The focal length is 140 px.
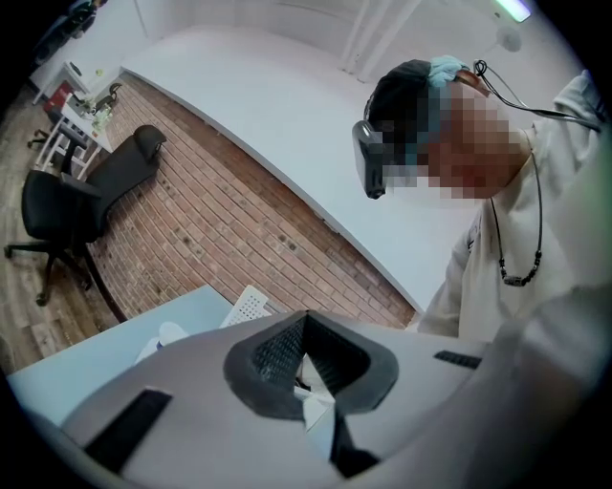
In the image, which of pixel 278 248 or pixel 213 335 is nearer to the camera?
pixel 213 335

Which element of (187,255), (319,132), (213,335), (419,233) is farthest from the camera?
(419,233)

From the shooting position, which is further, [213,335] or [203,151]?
[203,151]

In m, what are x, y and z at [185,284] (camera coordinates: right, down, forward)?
(-0.648, 0.232, 0.631)

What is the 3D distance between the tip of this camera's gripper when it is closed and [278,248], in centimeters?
66.6

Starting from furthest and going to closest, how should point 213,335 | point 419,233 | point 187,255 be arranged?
point 419,233 > point 187,255 > point 213,335

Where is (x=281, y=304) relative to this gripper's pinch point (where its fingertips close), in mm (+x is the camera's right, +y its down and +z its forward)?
(-138, 286, 625)

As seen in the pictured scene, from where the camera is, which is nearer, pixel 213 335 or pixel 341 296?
pixel 213 335

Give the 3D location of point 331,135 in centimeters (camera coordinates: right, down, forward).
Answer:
(15.2, -63.4, 73.6)

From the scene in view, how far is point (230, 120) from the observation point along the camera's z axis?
61.4 centimetres

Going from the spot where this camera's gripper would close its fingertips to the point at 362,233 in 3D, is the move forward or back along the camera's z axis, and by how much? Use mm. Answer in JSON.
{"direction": "forward", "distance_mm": 609}

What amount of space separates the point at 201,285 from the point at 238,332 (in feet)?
2.637

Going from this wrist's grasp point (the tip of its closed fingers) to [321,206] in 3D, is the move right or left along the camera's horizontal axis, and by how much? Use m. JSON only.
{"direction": "right", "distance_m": 0.070}

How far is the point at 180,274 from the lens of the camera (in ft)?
2.062

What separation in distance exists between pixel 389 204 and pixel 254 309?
2.887ft

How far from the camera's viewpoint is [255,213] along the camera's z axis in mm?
748

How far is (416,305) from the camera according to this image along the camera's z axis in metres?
0.799

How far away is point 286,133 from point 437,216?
1.223 metres

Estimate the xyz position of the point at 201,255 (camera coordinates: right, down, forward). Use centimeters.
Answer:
(-55.4, 7.5, 66.6)

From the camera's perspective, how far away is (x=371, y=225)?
2.408 feet

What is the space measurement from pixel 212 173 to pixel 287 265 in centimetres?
69.0

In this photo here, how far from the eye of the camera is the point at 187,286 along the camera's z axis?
0.633 meters

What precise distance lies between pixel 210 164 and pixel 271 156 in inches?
15.74

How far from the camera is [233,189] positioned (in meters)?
0.731

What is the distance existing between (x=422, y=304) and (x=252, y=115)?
160.4cm

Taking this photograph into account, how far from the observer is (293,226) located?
785 millimetres

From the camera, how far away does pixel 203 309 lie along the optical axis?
477mm
